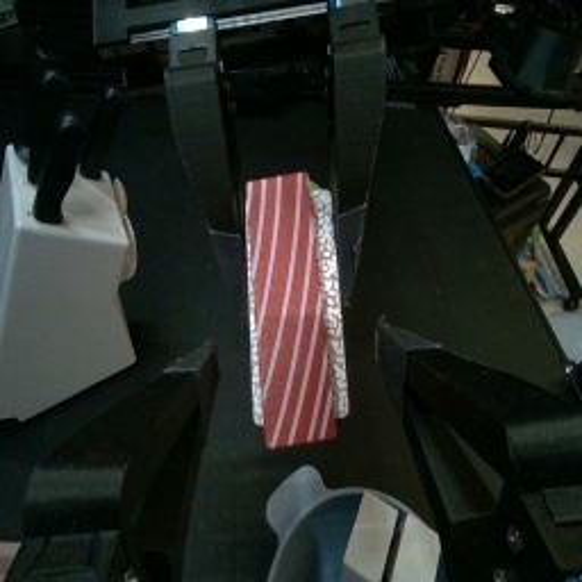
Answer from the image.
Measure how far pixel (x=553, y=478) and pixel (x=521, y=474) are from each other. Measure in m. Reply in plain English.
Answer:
I get 0.007 m.
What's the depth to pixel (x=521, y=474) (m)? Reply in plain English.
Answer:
Around 0.072 m.
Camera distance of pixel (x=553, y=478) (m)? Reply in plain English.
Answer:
Looks like 0.073 m.
